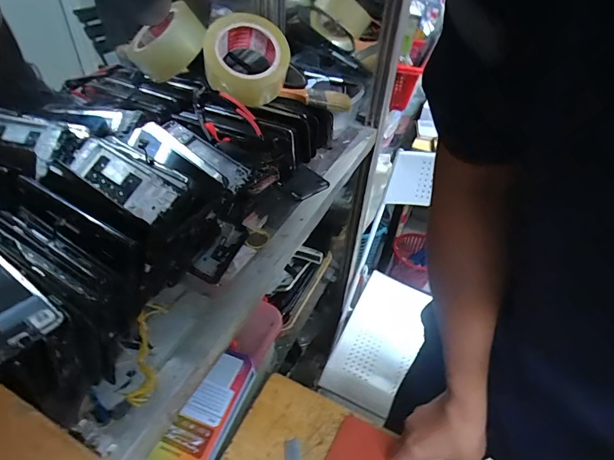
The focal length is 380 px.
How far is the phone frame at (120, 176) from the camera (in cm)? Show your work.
Endpoints: (78, 149), (173, 204)
Real size ≈ 11.1 cm
Apparent size = √((173 - 78)² + (204 - 149)²) = 110 px
Depth = focal length · real size / apparent size = 380 · 11.1 / 110 = 38.3 cm
